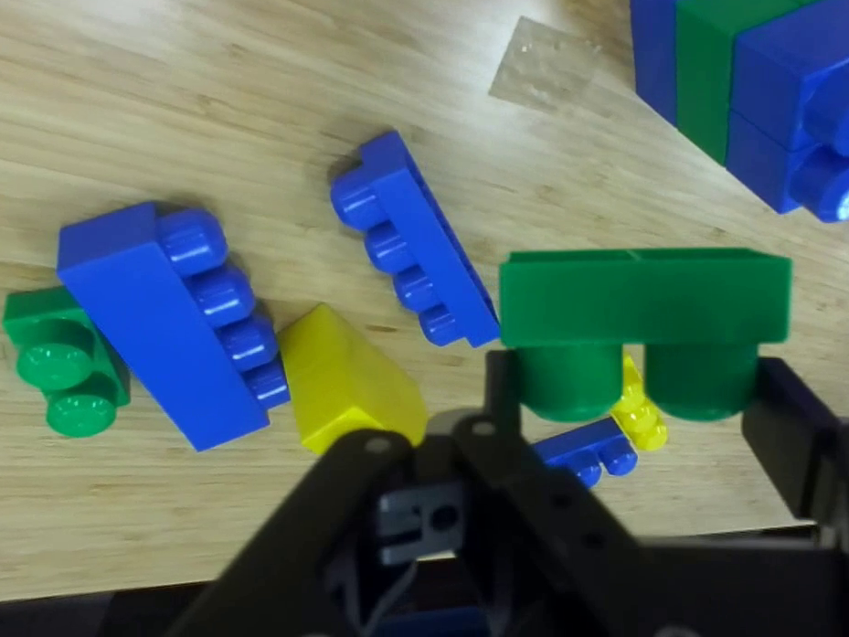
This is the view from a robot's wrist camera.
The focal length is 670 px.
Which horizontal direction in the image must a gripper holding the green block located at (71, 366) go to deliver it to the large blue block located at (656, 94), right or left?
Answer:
right
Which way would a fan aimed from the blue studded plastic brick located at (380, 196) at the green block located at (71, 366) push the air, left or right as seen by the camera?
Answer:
left
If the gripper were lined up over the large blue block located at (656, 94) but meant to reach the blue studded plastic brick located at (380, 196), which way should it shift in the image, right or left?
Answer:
left
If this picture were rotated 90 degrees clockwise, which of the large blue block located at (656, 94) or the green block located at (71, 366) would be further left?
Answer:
the green block
